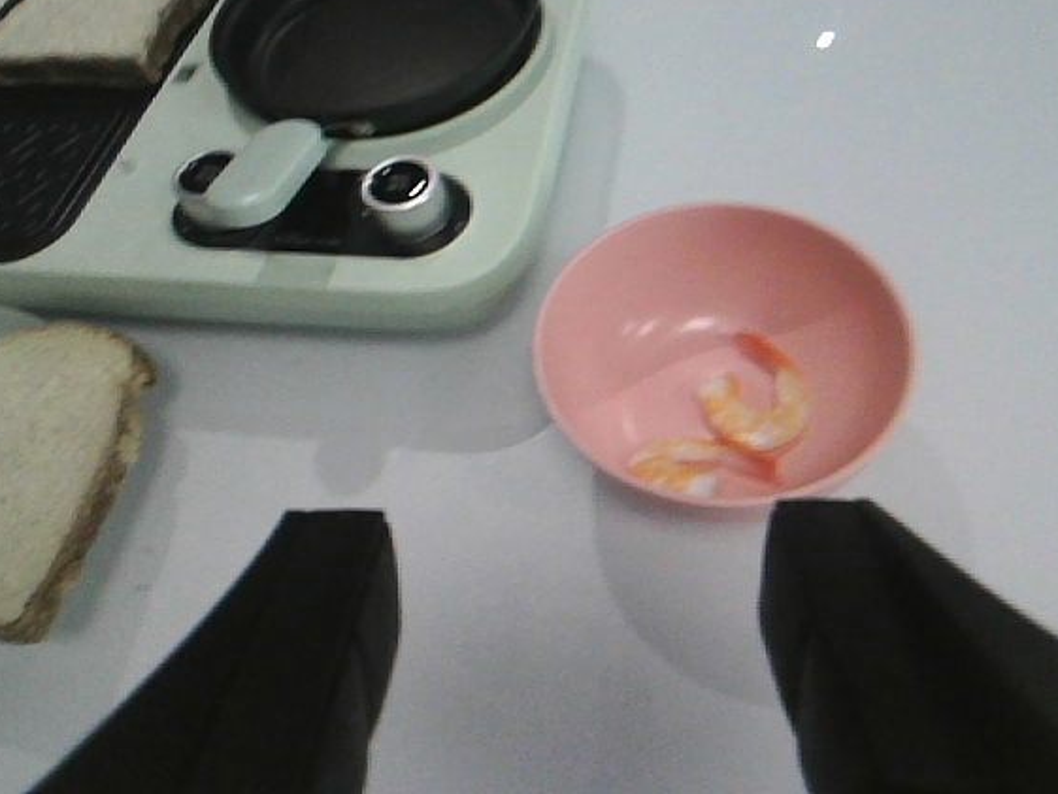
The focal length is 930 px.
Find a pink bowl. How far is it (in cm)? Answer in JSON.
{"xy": [640, 321], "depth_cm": 37.8}
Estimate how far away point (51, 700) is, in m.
0.35
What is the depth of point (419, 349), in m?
0.42
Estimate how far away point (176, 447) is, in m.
0.41
